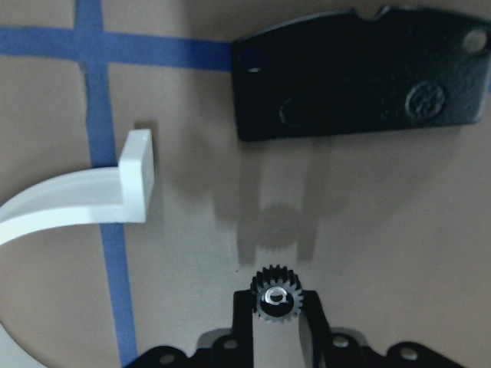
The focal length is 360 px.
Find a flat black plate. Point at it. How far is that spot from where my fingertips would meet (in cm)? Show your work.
Where the fingertips would meet: at (275, 312), depth ≈ 16.0 cm
Flat black plate: at (360, 72), depth ≈ 11.7 cm
Forward = object depth − fingertip depth = 11.7 − 16.0 = -4.3 cm
Right of the fingertips ≈ 2.5 cm
Down from the fingertips ≈ -9.5 cm
Straight-line distance = √(forward² + right² + down²) = √((-4.3)² + 2.5² + (-9.5)²) = 10.7 cm
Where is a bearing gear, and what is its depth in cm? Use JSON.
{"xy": [277, 295], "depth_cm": 14.9}
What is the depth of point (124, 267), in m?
0.17
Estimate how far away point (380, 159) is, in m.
0.15
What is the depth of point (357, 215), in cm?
15.9
